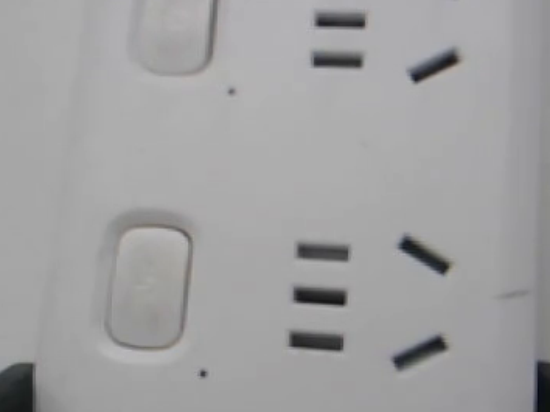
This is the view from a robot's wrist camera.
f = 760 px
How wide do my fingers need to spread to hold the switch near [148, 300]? 1.1 cm
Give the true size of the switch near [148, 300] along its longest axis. 1.7 cm
